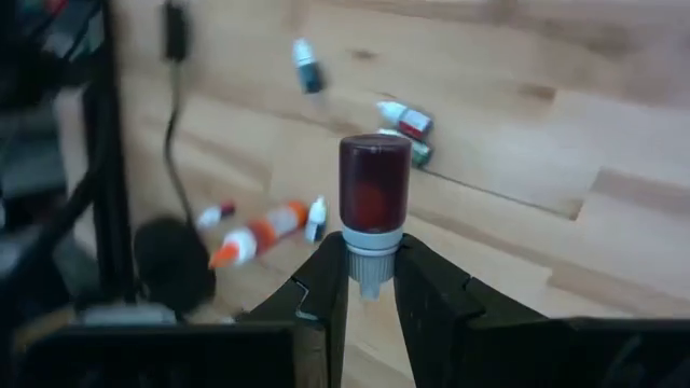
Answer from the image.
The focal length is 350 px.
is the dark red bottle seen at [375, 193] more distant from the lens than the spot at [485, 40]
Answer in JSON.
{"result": false}
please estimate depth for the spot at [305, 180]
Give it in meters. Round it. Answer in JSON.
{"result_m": 0.37}
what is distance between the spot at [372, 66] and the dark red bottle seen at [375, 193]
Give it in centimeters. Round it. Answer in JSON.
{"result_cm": 24}
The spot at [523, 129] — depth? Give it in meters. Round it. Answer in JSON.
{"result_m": 0.26}
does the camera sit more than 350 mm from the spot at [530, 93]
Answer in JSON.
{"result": false}
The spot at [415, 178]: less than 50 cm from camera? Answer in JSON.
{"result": true}
